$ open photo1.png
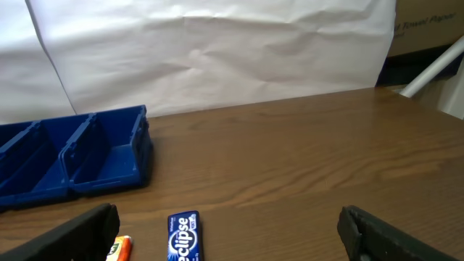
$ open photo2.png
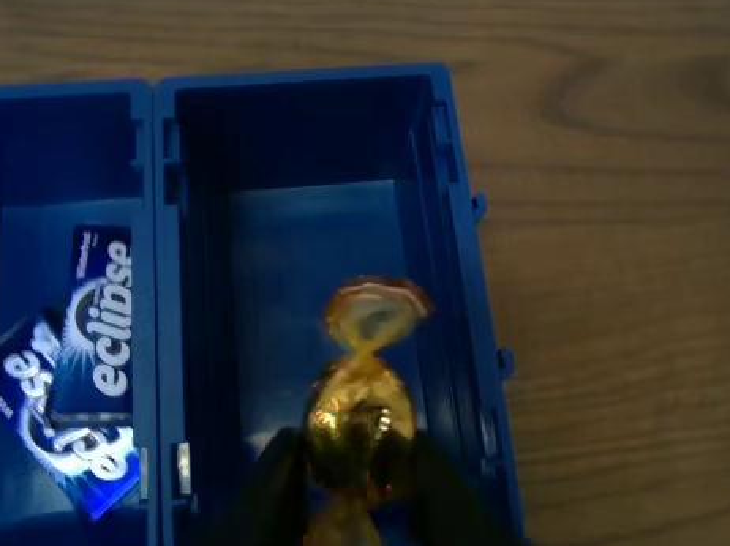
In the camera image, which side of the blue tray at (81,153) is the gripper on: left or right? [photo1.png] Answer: Right
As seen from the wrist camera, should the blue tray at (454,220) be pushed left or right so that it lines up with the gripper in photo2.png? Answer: Left
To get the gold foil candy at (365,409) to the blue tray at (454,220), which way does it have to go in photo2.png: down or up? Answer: Up
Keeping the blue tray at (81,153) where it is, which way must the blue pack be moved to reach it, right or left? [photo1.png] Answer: Left
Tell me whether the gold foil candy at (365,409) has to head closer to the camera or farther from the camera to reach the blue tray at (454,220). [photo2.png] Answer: Farther
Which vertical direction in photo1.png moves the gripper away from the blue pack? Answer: Up
